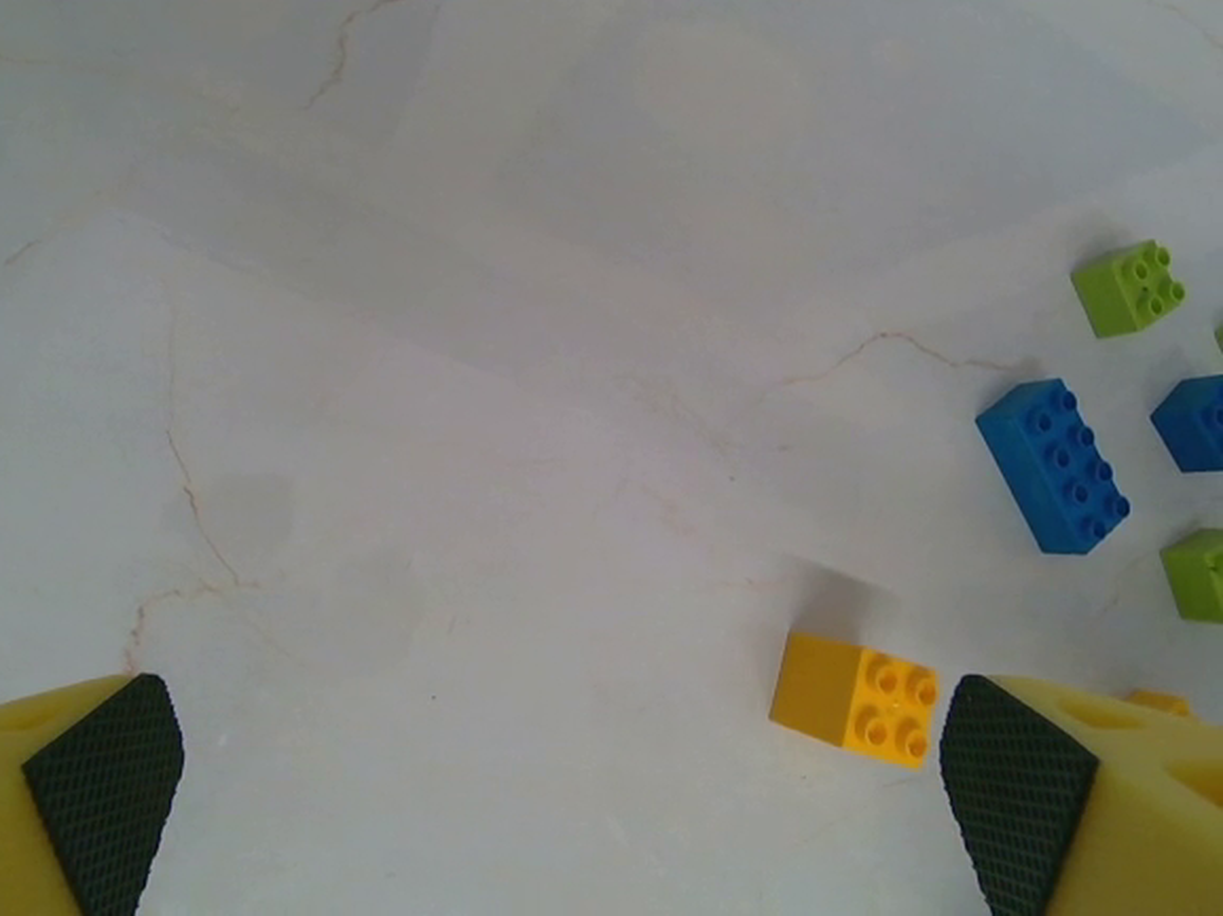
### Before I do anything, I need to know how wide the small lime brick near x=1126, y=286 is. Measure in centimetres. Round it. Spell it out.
Four centimetres.

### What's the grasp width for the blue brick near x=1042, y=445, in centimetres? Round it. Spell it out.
Four centimetres.

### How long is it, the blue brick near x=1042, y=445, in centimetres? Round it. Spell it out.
Seven centimetres.

